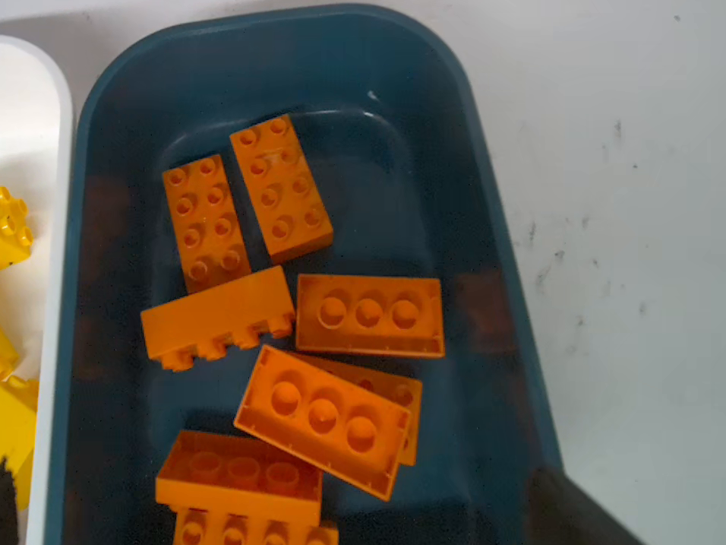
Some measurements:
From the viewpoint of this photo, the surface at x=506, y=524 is 210 millimeters away.
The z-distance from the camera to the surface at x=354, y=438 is 207 millimeters.
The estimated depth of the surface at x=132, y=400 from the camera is 221 millimeters.
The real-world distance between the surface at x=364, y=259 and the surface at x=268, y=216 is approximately 51 millimeters.
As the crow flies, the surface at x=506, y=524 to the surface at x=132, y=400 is 155 millimeters.
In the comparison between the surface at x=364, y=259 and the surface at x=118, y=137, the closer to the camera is the surface at x=118, y=137.
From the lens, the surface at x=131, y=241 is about 227 millimeters away.
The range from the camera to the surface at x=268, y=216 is 238 millimeters.
